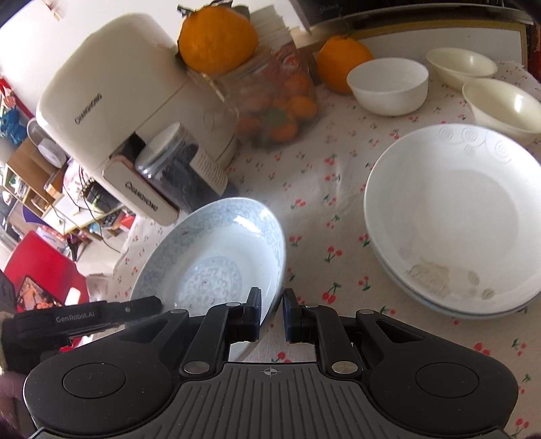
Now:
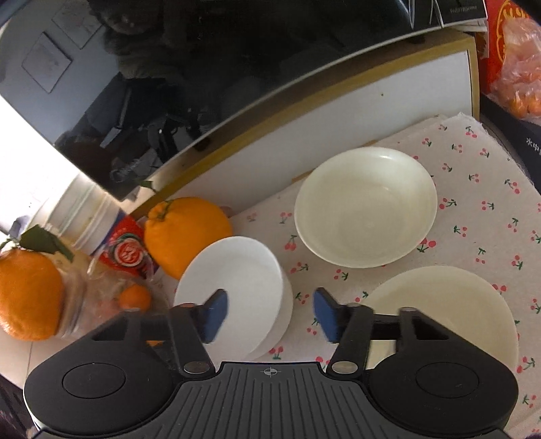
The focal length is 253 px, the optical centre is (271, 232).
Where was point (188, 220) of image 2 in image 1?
[360, 46]
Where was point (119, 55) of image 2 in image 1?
out of view
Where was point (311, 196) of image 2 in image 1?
[434, 57]
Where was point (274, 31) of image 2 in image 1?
out of view
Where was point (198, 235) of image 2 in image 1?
[364, 55]
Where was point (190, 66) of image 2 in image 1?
out of view
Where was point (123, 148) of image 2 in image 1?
out of view
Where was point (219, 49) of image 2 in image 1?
out of view
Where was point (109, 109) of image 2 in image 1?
out of view
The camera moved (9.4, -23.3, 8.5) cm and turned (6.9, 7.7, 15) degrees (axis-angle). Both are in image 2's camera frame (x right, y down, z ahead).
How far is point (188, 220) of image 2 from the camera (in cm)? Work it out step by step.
In image 1: (360, 46)
Lens distortion: too large to triangulate
Depth by eye ~ 22.0 cm
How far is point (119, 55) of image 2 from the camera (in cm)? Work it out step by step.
In image 1: out of view, so can't triangulate
Depth by eye ~ 12.4 cm
